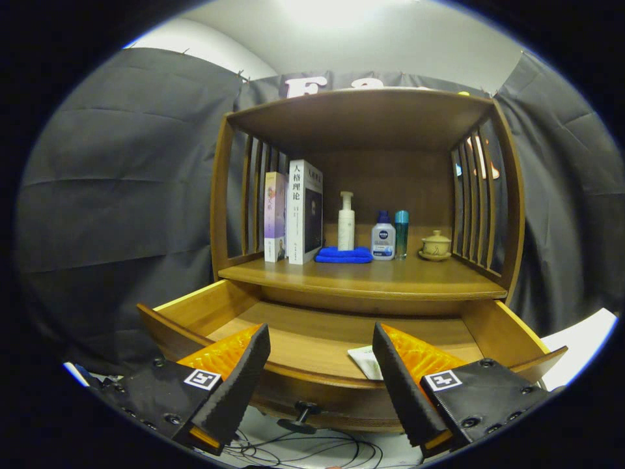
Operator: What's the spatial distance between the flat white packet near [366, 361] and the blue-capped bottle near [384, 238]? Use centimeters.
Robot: 34.1cm.
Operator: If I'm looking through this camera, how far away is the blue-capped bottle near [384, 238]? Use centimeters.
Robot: 50.8cm.
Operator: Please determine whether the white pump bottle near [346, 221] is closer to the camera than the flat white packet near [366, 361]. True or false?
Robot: False.
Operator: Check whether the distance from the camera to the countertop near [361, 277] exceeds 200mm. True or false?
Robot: True.
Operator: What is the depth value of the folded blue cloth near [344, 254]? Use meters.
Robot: 0.496m.
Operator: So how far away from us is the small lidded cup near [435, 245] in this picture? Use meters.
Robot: 0.468m.
